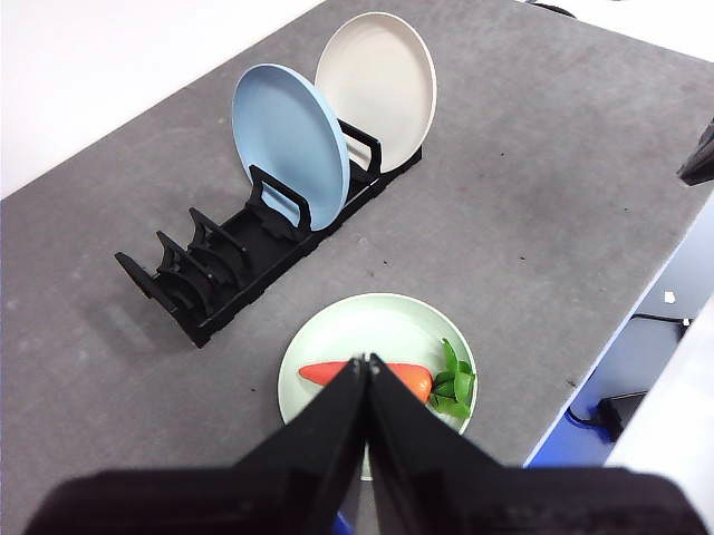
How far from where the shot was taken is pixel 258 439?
0.51 metres

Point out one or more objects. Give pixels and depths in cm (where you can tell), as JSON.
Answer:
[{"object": "plate", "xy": [357, 333], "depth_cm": 56.4}, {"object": "carrot", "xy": [325, 372]}, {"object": "rack", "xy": [223, 268], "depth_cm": 61.8}]

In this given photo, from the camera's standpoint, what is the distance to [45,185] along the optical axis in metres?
0.77

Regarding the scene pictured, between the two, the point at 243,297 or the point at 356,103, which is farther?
the point at 356,103

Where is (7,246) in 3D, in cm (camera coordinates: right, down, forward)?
(-49.5, -3.0, 70.3)

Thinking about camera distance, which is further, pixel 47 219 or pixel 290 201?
pixel 47 219

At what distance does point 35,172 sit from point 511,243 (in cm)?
71.6

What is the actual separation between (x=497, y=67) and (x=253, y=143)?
44.3 cm

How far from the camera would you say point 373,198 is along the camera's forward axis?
69.4 cm

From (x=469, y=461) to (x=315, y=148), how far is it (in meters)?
0.56

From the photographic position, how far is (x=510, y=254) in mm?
617

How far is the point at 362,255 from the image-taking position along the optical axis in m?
0.64

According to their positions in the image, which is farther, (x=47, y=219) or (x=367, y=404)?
(x=47, y=219)

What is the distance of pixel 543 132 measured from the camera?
0.74m

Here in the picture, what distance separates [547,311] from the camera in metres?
0.57

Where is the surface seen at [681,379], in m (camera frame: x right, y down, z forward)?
(0.309, 0.109, 0.498)

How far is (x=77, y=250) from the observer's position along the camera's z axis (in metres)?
0.69

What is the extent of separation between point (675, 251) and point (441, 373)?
324 mm
